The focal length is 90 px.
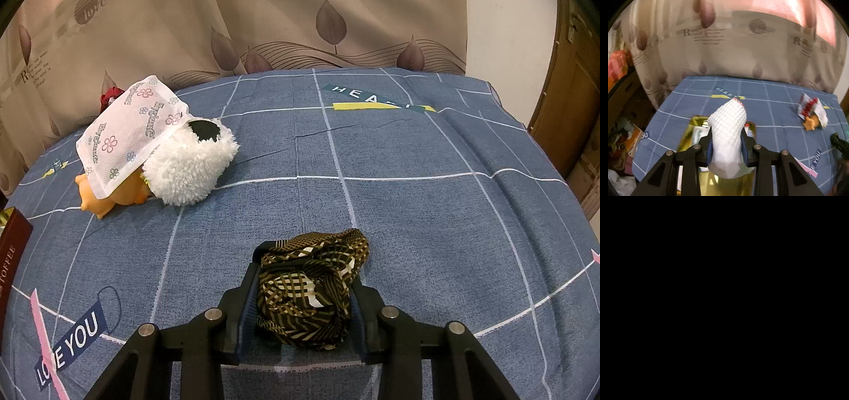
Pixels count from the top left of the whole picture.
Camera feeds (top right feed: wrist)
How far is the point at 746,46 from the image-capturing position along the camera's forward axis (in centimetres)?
35.0

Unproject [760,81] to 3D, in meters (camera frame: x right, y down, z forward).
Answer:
(0.180, -0.118, 0.454)

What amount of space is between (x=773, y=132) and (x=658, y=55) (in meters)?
0.65

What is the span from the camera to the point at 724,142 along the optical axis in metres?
0.09

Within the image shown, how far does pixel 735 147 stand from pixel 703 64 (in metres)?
0.46

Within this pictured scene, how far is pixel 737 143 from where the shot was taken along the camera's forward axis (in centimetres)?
9.3

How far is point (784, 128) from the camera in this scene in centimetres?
25.9

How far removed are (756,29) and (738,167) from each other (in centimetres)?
45.7

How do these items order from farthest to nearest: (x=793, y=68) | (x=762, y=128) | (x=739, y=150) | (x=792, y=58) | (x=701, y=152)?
(x=793, y=68), (x=792, y=58), (x=762, y=128), (x=739, y=150), (x=701, y=152)

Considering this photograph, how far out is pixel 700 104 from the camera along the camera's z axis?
0.36 meters

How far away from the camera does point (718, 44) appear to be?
34.4cm

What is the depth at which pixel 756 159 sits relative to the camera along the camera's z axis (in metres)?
0.06

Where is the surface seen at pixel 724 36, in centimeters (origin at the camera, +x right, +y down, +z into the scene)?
(-1.1, -28.3, 31.6)

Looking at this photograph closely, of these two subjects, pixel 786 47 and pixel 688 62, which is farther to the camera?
pixel 688 62

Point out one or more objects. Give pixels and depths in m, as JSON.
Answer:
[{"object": "white waffle sock", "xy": [728, 128], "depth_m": 0.099}, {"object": "gold tin", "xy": [686, 135], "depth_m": 0.215}]

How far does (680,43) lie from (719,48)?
0.23 m

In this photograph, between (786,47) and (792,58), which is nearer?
(786,47)

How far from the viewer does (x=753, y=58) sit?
385mm
